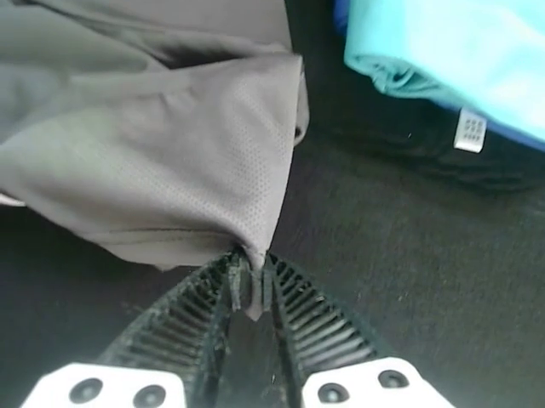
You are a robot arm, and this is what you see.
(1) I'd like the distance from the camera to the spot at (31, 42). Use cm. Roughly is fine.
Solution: 17 cm
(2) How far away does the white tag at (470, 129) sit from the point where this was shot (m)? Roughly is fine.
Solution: 0.19 m
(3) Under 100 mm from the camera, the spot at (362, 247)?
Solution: nope
